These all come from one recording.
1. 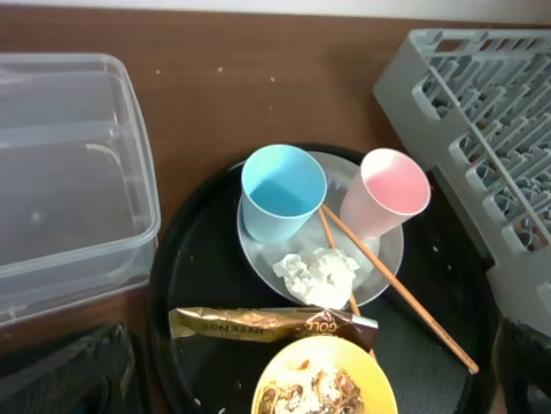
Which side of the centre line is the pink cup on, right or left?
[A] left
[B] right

[B] right

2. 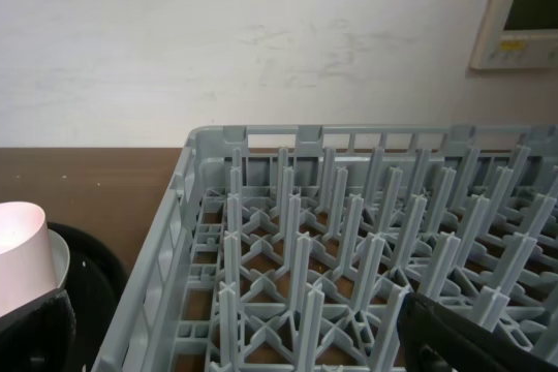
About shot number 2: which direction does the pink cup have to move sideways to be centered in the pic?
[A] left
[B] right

[B] right

